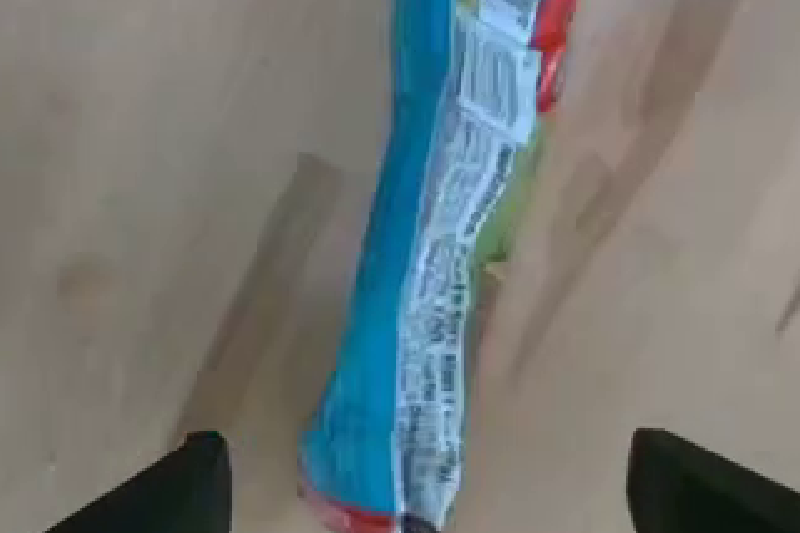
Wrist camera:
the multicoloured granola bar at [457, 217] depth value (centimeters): 13.9
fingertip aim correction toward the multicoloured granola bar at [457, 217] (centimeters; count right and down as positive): (0.4, -2.5)
